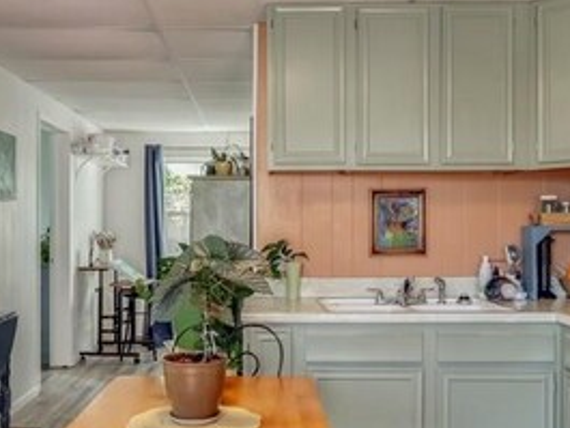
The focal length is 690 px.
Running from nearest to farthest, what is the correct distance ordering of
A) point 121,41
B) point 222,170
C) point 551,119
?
point 551,119
point 121,41
point 222,170

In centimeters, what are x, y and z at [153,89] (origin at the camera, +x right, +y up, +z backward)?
(-96, 91, -500)

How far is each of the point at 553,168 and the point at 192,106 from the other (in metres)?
3.24

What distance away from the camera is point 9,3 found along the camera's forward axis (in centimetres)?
312

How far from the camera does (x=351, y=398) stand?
112 inches

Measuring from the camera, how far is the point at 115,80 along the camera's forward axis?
4.72 meters

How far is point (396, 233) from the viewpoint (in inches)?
137

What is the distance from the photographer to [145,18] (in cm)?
334

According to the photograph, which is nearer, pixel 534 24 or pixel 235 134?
pixel 534 24

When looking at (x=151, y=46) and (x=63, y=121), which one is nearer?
(x=151, y=46)

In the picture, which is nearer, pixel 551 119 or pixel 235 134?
pixel 551 119

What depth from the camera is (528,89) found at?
10.6 feet

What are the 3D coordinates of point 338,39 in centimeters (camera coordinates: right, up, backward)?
(25, 81, -323)

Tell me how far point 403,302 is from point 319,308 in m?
0.42

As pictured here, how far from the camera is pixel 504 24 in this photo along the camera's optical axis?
3232 millimetres

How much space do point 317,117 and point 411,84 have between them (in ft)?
1.52

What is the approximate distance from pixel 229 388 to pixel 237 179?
2442mm

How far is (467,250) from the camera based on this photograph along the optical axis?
3.48m

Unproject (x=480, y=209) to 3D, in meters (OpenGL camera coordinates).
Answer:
(0.98, 0.02, -3.50)

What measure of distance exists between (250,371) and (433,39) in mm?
1722

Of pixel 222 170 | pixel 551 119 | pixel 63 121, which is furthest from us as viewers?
pixel 63 121

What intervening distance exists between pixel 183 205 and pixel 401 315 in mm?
5099

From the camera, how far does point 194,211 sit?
4474 mm
